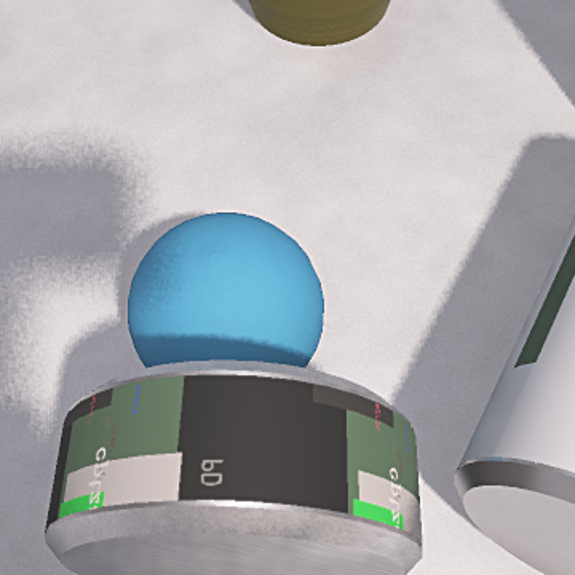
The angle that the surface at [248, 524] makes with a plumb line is 44 degrees.
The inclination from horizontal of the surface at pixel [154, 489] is 16 degrees.
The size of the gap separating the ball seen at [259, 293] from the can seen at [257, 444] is 0.5 in.
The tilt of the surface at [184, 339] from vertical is 41 degrees.
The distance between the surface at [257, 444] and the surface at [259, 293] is 2.4 in.
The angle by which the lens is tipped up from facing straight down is 30 degrees.
